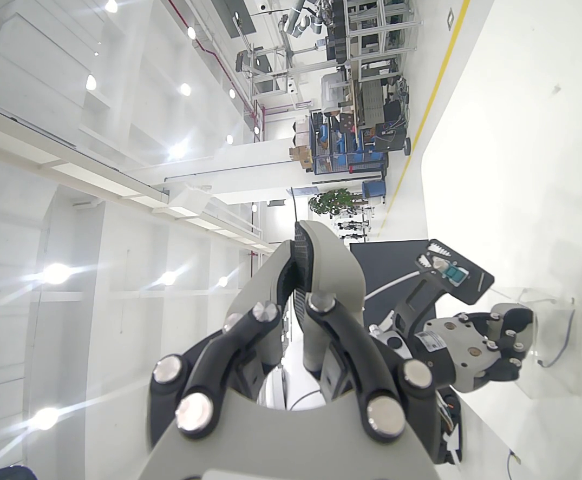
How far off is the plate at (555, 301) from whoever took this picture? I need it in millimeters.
256 millimeters.
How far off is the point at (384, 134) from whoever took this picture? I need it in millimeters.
3913 millimeters.
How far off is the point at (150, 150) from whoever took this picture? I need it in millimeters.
3856 millimeters.
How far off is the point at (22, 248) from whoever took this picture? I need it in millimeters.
2403 millimeters.
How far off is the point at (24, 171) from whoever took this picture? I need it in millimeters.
2413 millimeters.
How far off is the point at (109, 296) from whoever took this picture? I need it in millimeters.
3132 millimeters.
